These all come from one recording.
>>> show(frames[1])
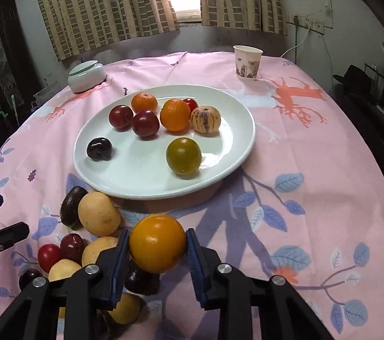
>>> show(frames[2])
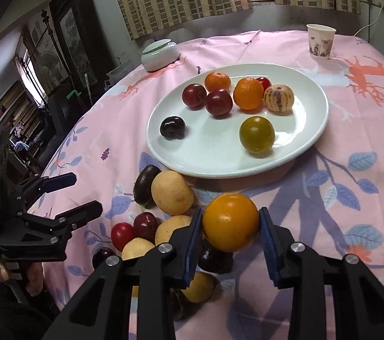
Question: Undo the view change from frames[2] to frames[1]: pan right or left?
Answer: left

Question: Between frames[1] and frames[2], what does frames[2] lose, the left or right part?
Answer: right

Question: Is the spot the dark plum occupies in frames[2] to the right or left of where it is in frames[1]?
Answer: right

